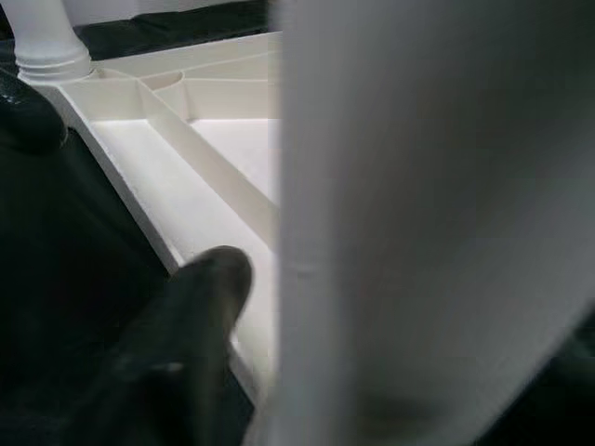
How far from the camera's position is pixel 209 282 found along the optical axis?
0.248 ft

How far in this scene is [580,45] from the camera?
0.363 ft

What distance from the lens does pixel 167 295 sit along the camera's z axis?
0.240 ft

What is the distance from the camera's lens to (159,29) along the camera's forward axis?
1.665 ft
